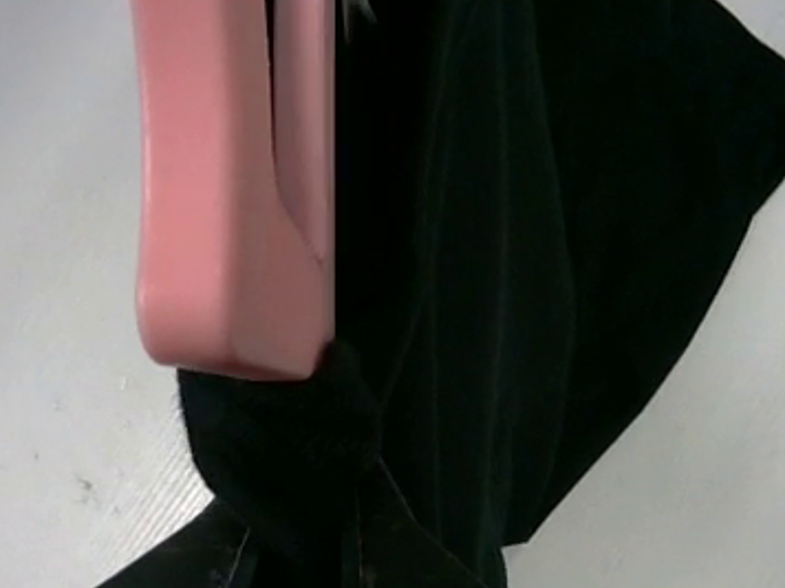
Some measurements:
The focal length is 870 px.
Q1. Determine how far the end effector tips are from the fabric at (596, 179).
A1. 31.7 cm.

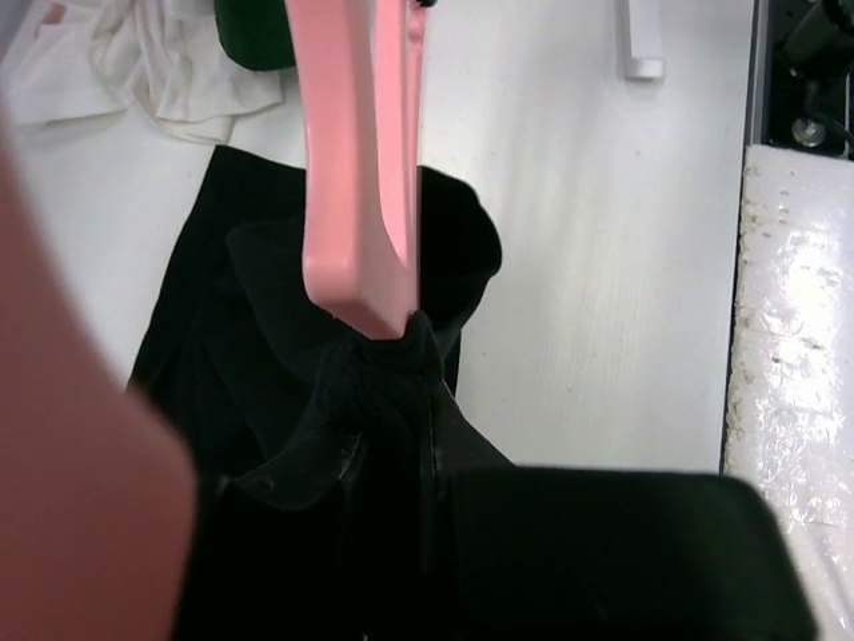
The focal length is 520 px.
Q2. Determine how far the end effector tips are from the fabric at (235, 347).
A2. 29.4 cm.

